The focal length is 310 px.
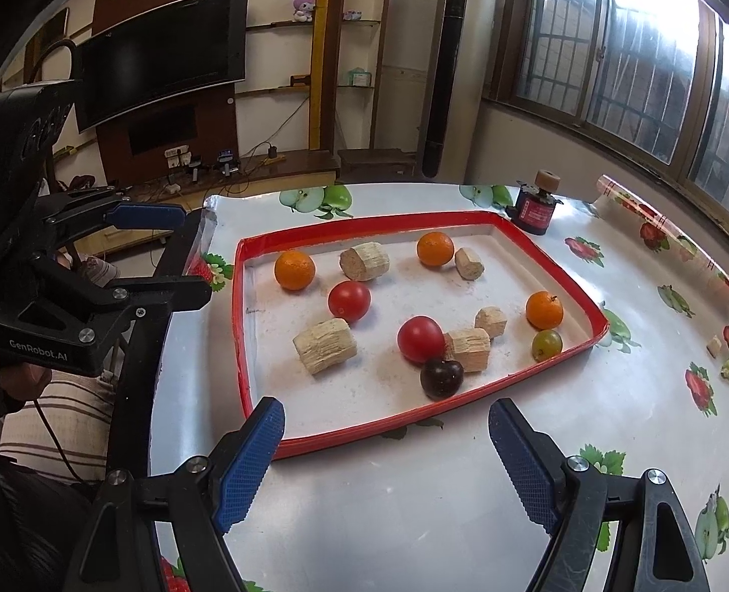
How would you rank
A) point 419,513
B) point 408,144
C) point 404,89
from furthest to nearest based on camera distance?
point 408,144
point 404,89
point 419,513

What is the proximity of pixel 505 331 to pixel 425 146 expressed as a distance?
1899mm

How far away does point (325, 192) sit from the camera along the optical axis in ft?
1.271

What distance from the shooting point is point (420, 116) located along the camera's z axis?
1.919m

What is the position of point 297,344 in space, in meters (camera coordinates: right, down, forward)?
(-0.043, 0.031, 0.193)

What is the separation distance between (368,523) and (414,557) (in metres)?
0.032

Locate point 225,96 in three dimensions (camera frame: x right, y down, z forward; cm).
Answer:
(-90.2, -127.8, 152.2)

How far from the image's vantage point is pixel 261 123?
1757mm

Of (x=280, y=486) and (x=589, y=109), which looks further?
(x=589, y=109)

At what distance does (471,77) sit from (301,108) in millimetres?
1102

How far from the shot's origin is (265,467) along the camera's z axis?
0.298 ft

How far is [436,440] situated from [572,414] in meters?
0.113

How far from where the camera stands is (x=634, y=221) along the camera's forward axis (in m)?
0.429

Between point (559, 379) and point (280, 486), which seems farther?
point (559, 379)

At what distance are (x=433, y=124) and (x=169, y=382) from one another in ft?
6.537

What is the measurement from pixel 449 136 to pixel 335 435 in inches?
78.62

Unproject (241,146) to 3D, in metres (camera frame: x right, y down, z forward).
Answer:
(-0.847, -1.031, 1.817)

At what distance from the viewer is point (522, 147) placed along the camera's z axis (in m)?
1.526

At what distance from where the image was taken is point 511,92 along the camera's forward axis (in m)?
1.602

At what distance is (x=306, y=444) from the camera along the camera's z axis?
143mm

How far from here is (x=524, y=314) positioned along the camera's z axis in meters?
0.256

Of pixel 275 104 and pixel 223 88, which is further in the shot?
pixel 275 104

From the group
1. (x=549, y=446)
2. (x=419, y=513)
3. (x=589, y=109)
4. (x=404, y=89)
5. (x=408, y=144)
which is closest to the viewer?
(x=549, y=446)
